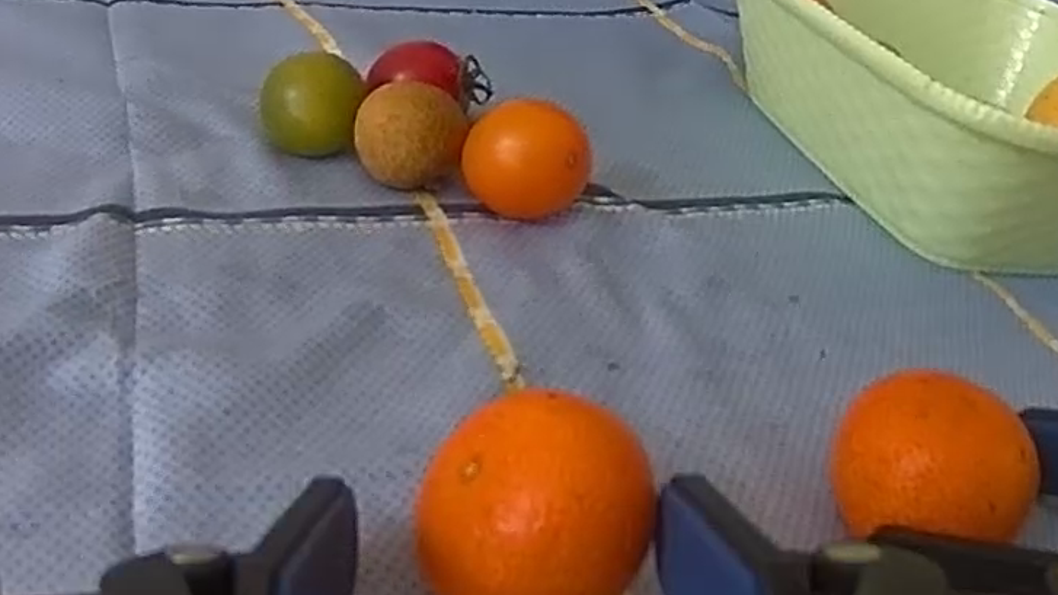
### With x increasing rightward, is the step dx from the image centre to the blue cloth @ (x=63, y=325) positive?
no

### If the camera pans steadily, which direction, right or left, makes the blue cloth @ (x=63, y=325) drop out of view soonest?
right

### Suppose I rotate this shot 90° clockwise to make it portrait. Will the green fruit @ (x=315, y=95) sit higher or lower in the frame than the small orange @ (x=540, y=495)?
higher

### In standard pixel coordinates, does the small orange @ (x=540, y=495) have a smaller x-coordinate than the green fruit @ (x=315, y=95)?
no

